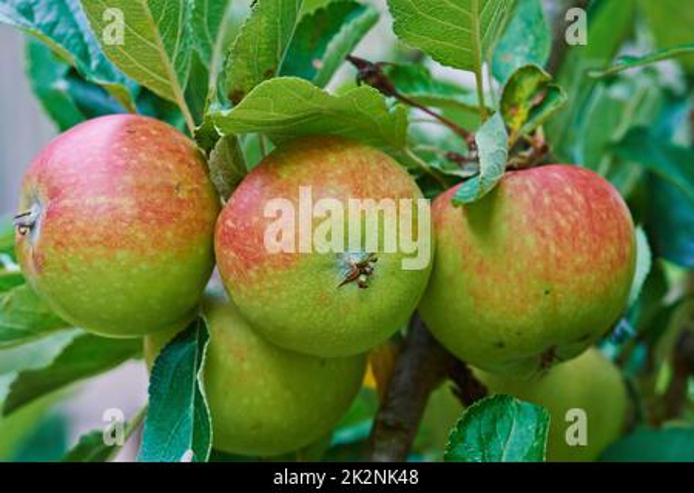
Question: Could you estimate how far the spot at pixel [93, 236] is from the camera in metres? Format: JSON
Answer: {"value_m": 0.518}

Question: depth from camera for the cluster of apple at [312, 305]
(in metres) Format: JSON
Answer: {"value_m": 0.512}

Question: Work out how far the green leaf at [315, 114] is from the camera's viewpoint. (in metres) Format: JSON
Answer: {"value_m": 0.525}

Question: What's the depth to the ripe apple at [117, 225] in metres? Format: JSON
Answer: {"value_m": 0.519}

